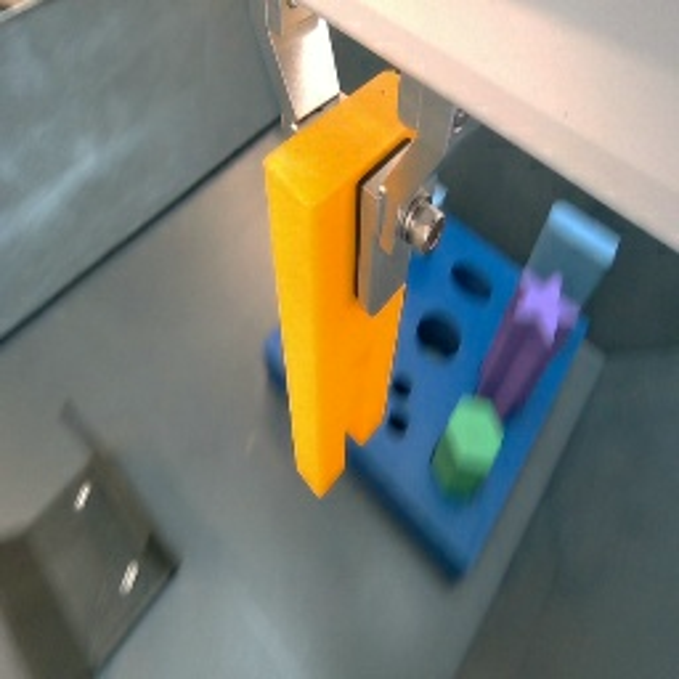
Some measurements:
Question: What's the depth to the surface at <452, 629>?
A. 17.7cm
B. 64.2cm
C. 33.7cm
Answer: C

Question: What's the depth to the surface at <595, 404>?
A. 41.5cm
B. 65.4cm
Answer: A

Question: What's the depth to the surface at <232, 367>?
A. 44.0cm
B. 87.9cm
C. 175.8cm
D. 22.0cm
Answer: A

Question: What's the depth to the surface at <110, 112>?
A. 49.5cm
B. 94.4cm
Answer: A

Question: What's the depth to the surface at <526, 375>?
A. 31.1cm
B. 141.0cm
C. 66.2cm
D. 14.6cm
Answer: A

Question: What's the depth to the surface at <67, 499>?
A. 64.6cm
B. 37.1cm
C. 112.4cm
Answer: B

